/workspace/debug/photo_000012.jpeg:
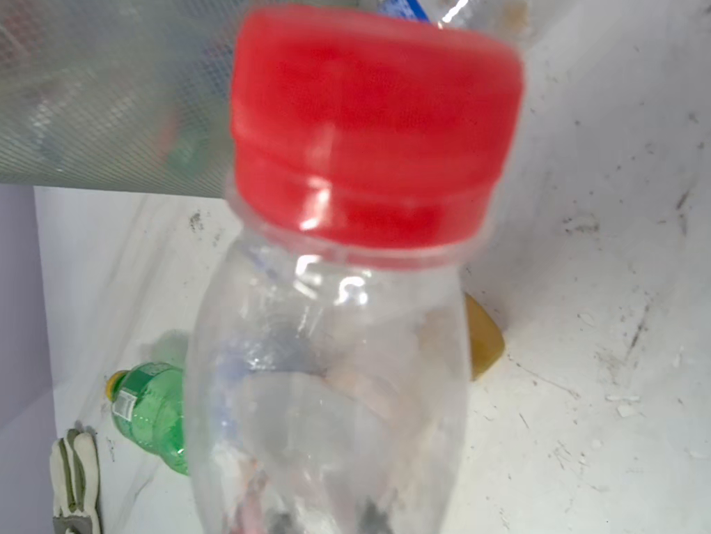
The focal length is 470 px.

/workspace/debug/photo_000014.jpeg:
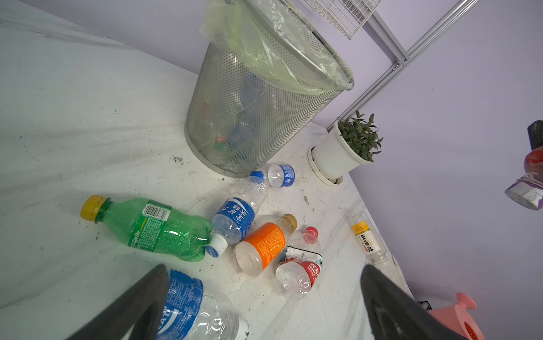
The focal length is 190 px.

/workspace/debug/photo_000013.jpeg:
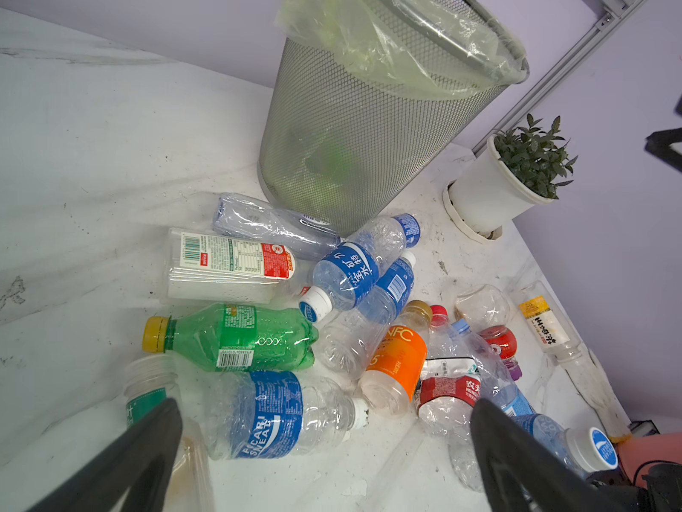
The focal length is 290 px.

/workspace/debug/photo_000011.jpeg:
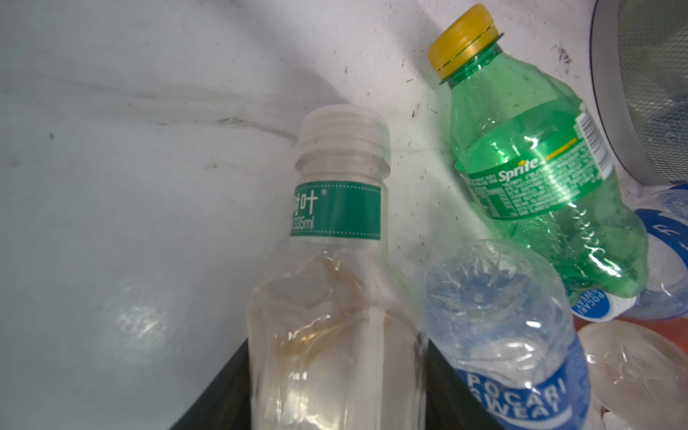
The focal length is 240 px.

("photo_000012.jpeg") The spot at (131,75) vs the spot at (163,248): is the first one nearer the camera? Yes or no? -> yes
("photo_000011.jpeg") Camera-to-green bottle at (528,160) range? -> 11.1 cm
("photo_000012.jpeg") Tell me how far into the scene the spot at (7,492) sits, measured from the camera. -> 57.4 cm
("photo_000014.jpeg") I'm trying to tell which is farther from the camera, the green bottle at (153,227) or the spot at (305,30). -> the spot at (305,30)
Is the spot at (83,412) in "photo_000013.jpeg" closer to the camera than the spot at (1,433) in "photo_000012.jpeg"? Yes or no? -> yes
